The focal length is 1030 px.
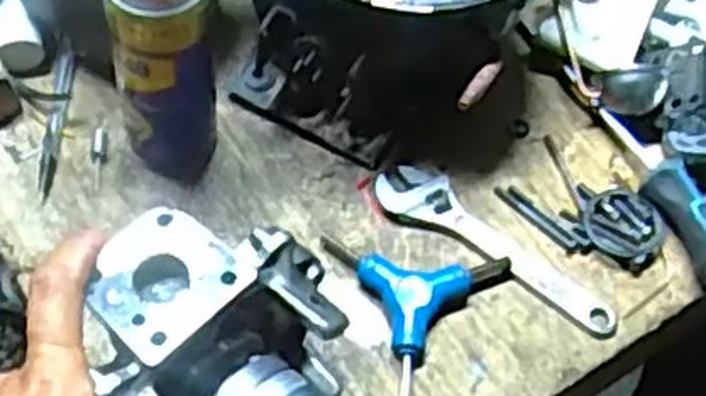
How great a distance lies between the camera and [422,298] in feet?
1.77

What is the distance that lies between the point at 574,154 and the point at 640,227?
0.194 ft

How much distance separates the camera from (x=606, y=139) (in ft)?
2.02

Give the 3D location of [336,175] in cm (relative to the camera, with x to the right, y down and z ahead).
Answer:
(-1.0, -1.3, 58.9)

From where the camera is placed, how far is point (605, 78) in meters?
0.61

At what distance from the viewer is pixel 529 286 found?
56.2 cm

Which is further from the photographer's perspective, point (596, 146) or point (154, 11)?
point (596, 146)

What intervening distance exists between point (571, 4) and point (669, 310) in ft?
0.63

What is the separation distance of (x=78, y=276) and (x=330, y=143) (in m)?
0.22

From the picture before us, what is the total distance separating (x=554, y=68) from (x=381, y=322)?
0.20 meters

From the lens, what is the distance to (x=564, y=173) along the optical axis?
605mm

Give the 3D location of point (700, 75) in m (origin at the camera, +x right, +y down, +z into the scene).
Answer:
(0.209, -0.074, 0.632)

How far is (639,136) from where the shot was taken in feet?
2.00

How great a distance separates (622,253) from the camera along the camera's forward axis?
22.66 inches

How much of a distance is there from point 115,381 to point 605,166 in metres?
0.33

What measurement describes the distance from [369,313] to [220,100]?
0.16 meters

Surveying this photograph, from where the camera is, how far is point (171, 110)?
1.757ft

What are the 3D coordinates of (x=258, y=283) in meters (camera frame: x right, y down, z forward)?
(-0.040, 0.035, 0.426)

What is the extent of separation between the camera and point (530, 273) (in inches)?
22.22
